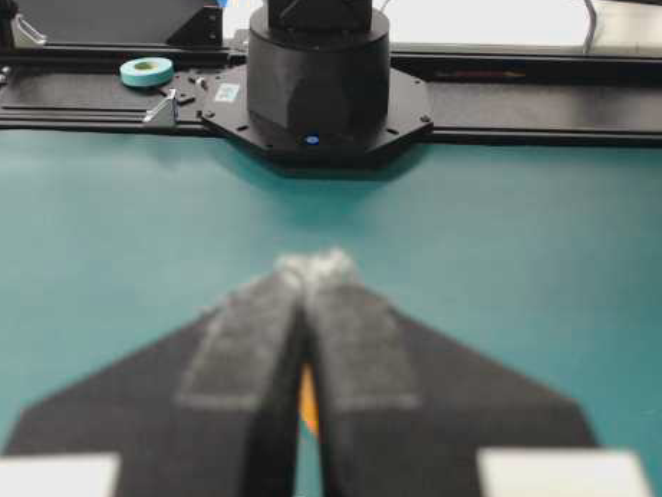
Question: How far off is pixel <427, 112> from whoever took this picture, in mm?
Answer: 828 millimeters

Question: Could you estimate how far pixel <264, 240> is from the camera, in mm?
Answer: 695 millimeters

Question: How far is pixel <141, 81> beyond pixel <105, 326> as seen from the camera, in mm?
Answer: 295 millimeters

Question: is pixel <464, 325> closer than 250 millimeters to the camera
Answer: Nope

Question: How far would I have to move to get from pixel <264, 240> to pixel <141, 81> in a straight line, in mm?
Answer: 287 millimeters

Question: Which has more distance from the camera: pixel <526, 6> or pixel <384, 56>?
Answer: Pixel <526, 6>

